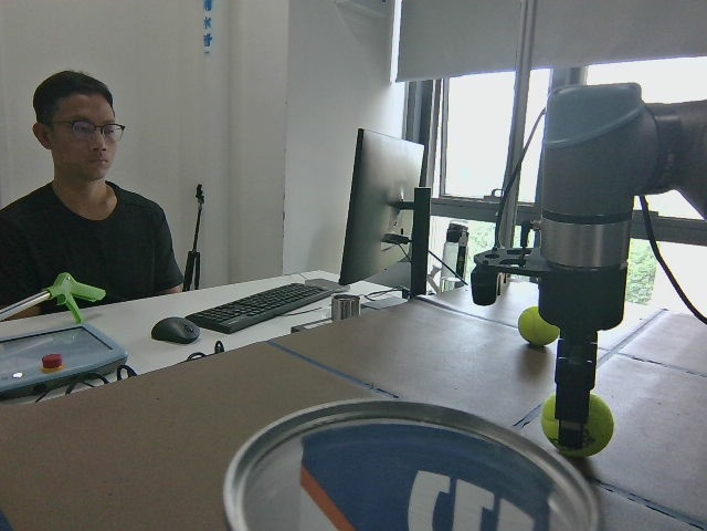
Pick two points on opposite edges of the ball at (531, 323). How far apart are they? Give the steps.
Actual span ≈ 6.5 cm
Edges: (521, 313), (551, 342)
Span in the image = √((551 − 521)² + (342 − 313)²) = 42 px
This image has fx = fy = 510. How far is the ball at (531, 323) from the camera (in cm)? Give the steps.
Distance from the camera = focal length × actual span / span in the image = 510 × 6.5 / 42 = 78.9 cm
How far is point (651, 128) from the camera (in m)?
0.401
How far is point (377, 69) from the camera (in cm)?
270.6
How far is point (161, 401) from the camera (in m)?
0.590
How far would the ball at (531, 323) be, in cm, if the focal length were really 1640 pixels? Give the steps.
Distance from the camera = focal length × actual span / span in the image = 1640 × 6.5 / 42 = 253.8 cm
